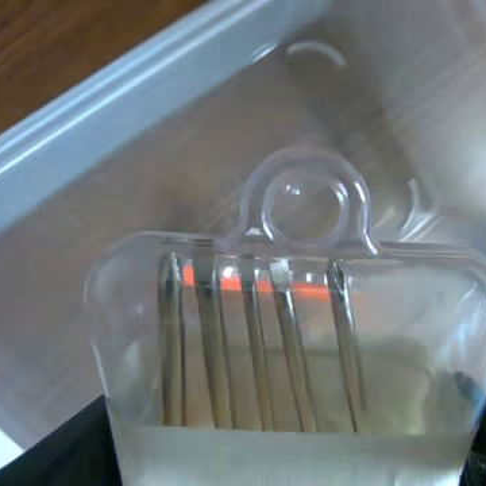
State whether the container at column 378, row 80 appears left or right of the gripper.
right
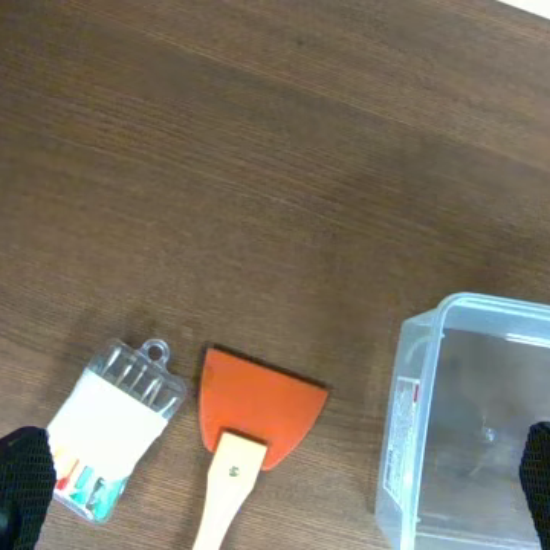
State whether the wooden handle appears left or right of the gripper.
left
